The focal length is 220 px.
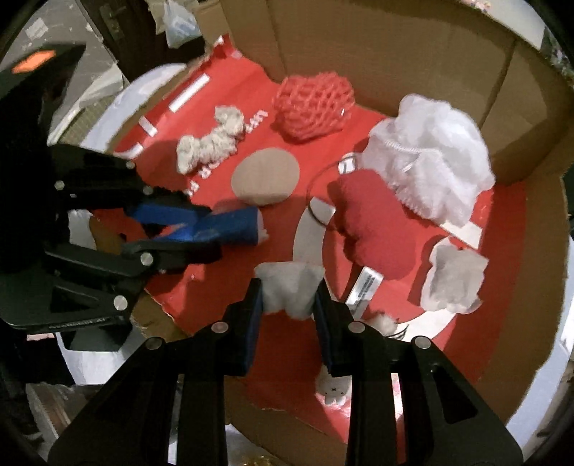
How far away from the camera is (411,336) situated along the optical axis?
0.376 feet

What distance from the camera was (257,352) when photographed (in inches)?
5.01

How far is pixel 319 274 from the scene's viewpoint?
0.364 ft

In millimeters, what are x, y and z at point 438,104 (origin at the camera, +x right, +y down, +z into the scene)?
(98, -80, 99)

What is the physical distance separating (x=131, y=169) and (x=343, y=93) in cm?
16.9

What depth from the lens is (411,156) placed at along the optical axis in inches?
4.49

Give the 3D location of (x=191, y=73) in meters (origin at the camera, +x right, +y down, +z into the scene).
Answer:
(-0.103, -0.171, 0.184)

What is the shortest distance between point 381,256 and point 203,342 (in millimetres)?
99

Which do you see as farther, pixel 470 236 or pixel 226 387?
pixel 470 236

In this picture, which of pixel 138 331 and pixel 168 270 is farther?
pixel 138 331

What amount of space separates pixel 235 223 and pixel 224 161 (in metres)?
0.090

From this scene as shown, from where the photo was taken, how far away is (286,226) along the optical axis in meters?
0.157

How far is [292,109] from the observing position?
143 mm

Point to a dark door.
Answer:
(118, 32)

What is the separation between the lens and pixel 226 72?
0.207 m

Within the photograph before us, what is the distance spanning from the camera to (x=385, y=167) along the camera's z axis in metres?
0.133

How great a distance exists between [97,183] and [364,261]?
0.166 metres

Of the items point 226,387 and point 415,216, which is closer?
point 226,387
